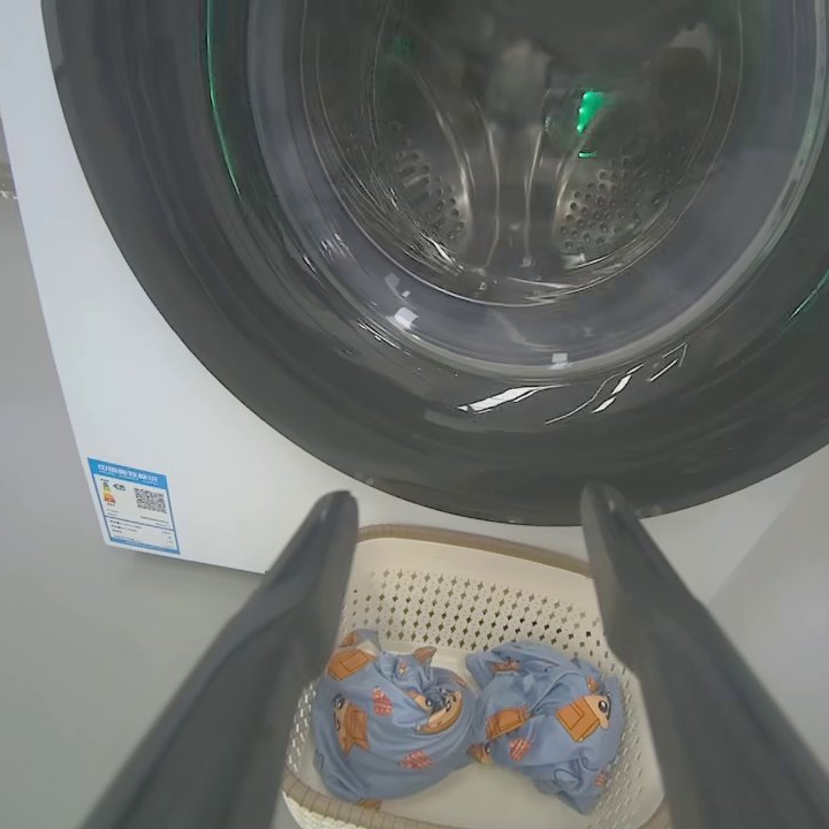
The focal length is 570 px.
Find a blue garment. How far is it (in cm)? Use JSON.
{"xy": [549, 727], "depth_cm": 43.5}
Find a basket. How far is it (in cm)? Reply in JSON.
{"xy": [453, 591], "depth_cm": 53.1}
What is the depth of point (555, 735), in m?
0.430
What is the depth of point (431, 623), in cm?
55.3
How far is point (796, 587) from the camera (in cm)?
77.4
